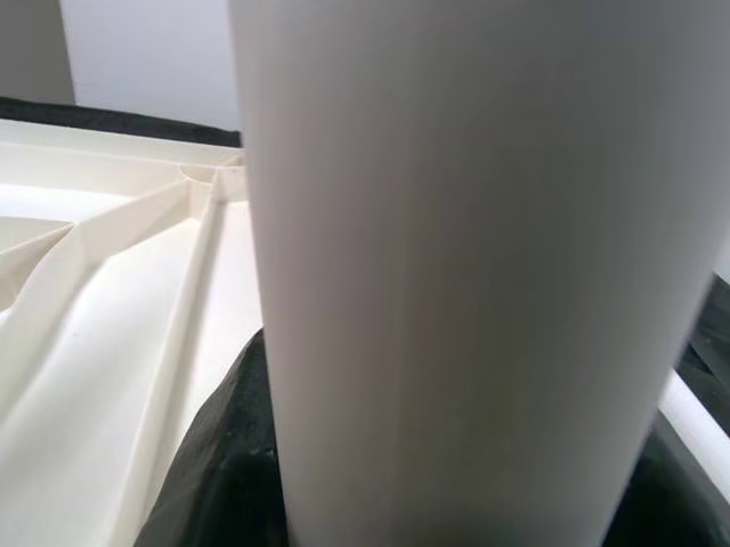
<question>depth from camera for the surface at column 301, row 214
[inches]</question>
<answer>2.0</answer>
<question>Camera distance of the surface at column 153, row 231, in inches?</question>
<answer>12.8</answer>
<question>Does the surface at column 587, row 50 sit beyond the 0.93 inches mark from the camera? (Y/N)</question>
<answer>Y</answer>
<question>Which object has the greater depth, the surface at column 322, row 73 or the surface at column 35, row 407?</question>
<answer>surface at column 35, row 407</answer>
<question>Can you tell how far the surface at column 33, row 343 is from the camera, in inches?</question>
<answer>8.6</answer>
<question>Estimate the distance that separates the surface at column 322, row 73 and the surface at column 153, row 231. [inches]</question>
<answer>12.4</answer>
